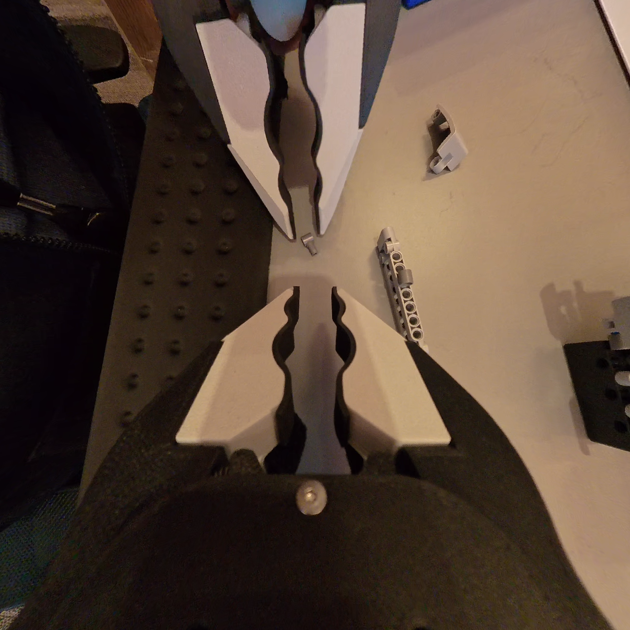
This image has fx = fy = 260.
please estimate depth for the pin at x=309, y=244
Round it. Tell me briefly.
That's 19 cm.
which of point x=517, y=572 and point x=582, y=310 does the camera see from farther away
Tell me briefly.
The farther one is point x=582, y=310.
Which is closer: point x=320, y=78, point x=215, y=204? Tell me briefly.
Point x=320, y=78 is nearer.
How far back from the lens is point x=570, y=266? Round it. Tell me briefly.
18 cm.
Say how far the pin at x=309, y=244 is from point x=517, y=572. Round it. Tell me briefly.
Just about 17 cm.
